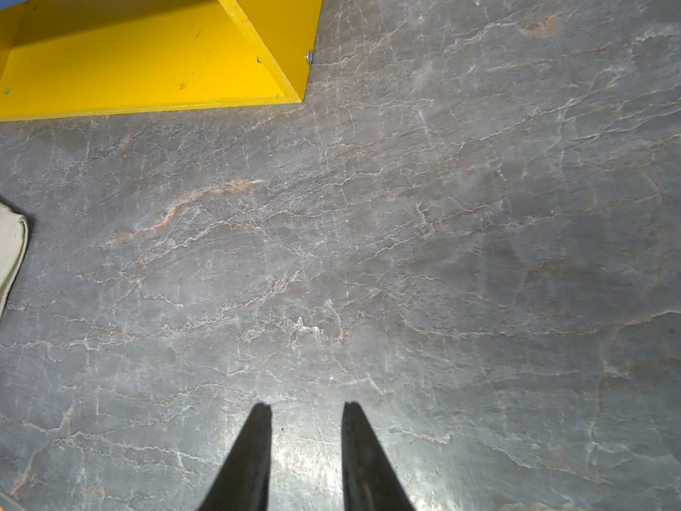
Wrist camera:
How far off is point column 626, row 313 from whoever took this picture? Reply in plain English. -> From the viewpoint of this photo, point column 626, row 313 is 192 millimetres away.
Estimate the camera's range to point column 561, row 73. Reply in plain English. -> The image puts point column 561, row 73 at a depth of 218 millimetres.
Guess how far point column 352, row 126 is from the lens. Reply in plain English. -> Point column 352, row 126 has a depth from the camera of 252 millimetres.
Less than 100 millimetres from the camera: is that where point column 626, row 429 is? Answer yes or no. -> No
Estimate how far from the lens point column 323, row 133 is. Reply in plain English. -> Measured from the camera, point column 323, row 133 is 258 millimetres away.
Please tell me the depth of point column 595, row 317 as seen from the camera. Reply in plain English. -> The camera depth at point column 595, row 317 is 195 millimetres.
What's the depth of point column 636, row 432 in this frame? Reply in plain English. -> The image puts point column 636, row 432 at a depth of 184 millimetres.
